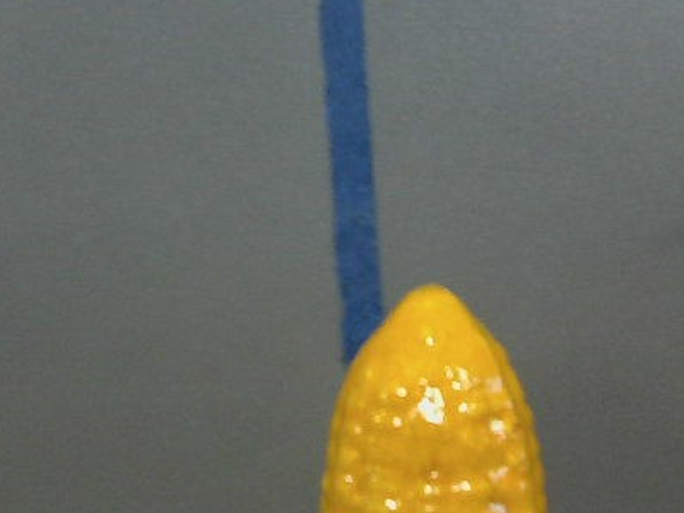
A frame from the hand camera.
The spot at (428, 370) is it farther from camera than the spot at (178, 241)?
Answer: no
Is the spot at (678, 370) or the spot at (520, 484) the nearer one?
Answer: the spot at (520, 484)
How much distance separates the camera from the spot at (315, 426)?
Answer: 17.7 centimeters
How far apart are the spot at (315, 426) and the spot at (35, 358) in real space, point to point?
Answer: 6.7 centimeters
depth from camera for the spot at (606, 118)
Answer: 17.0 centimeters
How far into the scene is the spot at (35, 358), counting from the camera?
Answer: 18.5 centimeters
